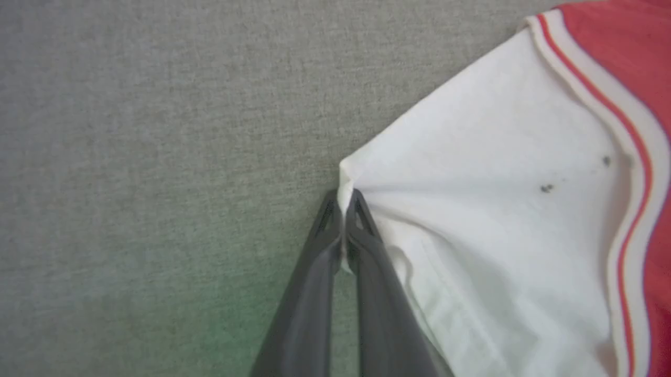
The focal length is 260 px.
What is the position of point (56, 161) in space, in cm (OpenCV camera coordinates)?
(-11.4, -0.7, 10.2)

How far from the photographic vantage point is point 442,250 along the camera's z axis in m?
0.108

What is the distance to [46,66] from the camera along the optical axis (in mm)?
105

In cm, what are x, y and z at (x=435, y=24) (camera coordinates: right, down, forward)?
(4.4, -6.7, 11.0)

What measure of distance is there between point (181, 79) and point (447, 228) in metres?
0.128

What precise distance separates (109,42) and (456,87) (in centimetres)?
15.2

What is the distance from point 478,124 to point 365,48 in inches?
2.47

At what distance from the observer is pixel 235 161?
10.3 cm

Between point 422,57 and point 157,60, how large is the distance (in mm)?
112

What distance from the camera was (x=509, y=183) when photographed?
0.115m

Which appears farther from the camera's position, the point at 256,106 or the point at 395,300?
the point at 256,106

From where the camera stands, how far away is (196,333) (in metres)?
0.098

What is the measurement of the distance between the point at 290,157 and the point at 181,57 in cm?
6.2

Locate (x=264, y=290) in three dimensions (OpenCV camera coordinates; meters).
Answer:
(-0.027, 0.043, 0.100)

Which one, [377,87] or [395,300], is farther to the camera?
[377,87]

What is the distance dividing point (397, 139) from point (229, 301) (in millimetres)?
94

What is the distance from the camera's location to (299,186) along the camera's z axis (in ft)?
0.337

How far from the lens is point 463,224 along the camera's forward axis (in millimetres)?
111

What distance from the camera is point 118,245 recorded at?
0.326 feet

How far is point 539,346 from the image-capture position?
0.340 ft
